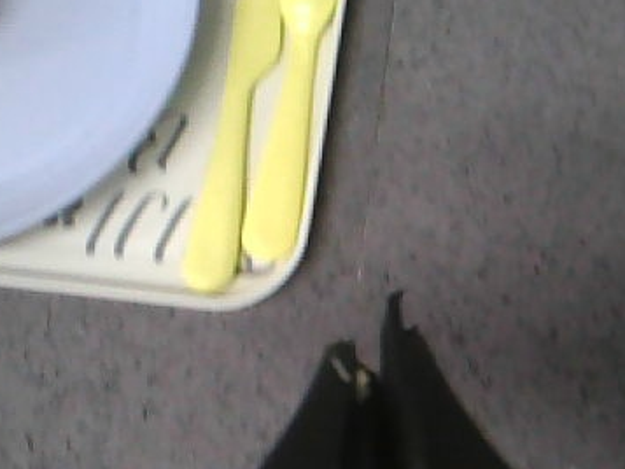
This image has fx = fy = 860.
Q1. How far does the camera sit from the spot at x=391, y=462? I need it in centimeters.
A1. About 9.6 centimeters.

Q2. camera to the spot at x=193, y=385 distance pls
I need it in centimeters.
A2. About 34.3 centimeters.

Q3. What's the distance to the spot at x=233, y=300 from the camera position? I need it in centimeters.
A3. About 33.6 centimeters.

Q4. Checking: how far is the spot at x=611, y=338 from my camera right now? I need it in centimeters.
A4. About 32.6 centimeters.

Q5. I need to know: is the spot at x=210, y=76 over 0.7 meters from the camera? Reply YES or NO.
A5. NO.

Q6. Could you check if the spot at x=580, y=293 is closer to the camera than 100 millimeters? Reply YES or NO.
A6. NO.

